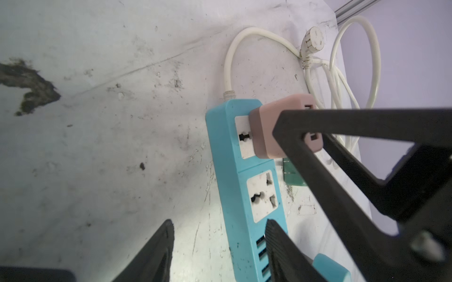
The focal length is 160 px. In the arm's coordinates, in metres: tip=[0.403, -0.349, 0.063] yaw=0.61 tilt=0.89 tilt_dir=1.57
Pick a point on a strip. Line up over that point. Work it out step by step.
Strip: at (220, 136)
Going straight down, the gripper lands at: (189, 216)
Gap right in the image ≈ 0.015 m
Gap up in the image ≈ 0.060 m
Image right, in the arm's axes = (cos(yaw), sin(yaw)) = (cos(0.61), sin(0.61)) = (0.820, 0.573)
Image up, in the arm's axes = (-sin(yaw), cos(yaw)) = (-0.573, 0.820)
Move = gap right * image right + gap up * image up = 0.015 * (0.820, 0.573) + 0.060 * (-0.573, 0.820) = (-0.022, 0.058) m
New position = tip + move = (0.403, -0.349) + (-0.022, 0.058) = (0.381, -0.291) m
Distance to move = sqrt((-0.022)^2 + 0.058^2) = 0.062 m
Lined up before the move (within 0.02 m)? 0.062 >= 0.02, so no
